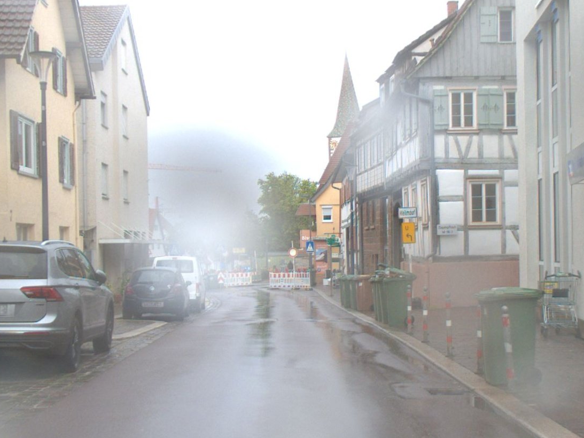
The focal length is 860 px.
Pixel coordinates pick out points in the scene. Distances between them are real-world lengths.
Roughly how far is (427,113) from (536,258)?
7.27 metres

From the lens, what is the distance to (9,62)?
23115mm

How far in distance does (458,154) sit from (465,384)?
54.8 feet

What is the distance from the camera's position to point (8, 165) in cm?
2292

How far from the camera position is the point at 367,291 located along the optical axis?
26934 millimetres

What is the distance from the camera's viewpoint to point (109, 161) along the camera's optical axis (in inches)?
1432

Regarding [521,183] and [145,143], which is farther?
[145,143]

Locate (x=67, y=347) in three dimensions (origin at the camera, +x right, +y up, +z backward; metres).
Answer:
(-2.74, -1.50, -10.56)

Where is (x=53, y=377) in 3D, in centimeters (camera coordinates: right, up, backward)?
(-293, -186, -1060)

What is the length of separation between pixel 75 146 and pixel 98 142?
13.4 ft

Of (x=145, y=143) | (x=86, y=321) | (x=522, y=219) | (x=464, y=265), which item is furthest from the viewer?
(x=145, y=143)

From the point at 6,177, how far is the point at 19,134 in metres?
1.36

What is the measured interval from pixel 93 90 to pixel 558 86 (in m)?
17.9

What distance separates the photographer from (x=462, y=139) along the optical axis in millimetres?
26128

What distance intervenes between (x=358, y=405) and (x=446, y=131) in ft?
60.3

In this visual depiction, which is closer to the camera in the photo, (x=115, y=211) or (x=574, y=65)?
(x=574, y=65)

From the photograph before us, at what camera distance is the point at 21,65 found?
2421 cm

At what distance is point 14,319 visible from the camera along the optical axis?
406 inches

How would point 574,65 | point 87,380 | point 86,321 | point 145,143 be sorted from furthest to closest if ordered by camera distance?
point 145,143, point 574,65, point 86,321, point 87,380

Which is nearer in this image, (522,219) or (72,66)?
(522,219)

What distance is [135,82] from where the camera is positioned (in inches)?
1656

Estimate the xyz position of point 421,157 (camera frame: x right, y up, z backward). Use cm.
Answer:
(397, 180, -2638)

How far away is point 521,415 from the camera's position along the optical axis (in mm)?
9140
